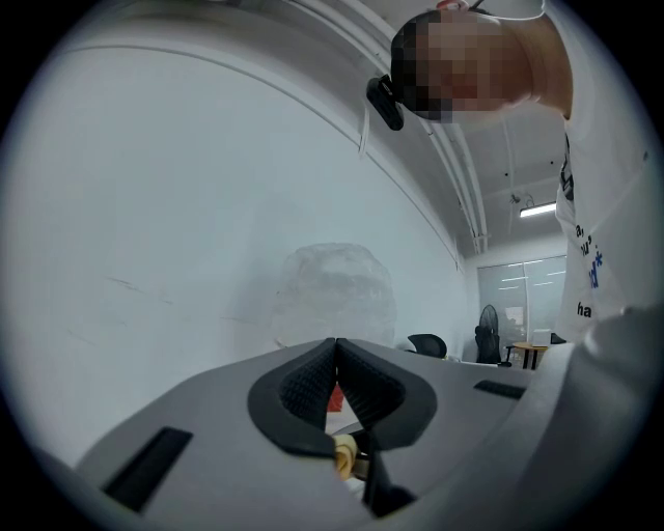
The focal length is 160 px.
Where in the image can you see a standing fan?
(488, 335)

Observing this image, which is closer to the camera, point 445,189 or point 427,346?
point 427,346

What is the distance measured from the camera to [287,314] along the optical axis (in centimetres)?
23.2

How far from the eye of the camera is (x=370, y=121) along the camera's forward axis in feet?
3.25

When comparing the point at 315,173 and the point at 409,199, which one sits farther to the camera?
the point at 409,199

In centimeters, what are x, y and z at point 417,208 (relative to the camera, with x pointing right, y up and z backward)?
(73.3, 47.5, -122.3)

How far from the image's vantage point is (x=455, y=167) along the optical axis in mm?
1227

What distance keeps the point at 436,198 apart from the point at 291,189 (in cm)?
215.4

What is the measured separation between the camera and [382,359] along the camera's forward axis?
7.6cm

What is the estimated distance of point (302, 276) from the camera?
0.770ft

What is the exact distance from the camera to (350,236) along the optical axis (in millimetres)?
604

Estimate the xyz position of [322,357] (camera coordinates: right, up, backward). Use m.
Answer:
(-0.007, -0.057, -0.086)

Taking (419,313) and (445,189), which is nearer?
(419,313)

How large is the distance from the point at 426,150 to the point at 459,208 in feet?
4.61

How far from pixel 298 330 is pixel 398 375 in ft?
0.61

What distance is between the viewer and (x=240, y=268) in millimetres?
341

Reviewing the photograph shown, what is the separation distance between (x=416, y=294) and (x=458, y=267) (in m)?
2.09

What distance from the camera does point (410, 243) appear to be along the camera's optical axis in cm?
98.6
